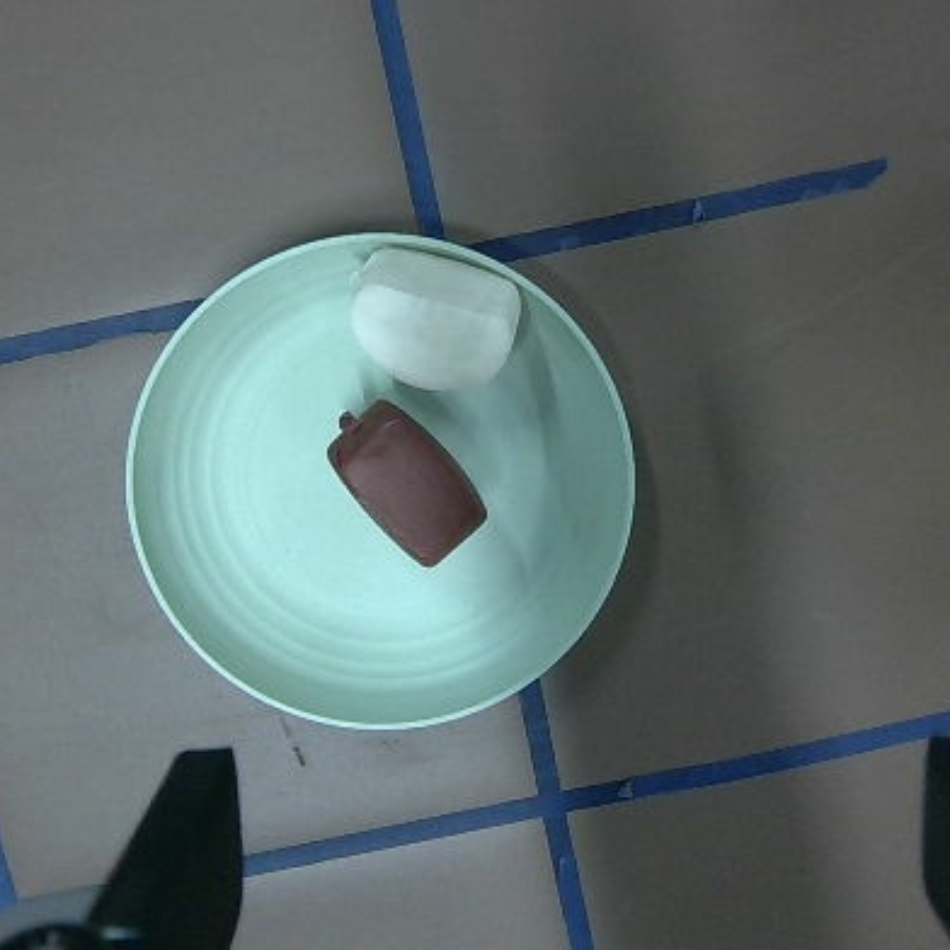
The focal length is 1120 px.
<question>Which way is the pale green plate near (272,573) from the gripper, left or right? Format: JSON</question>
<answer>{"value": "left"}</answer>
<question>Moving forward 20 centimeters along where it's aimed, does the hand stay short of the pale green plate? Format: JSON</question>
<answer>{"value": true}</answer>
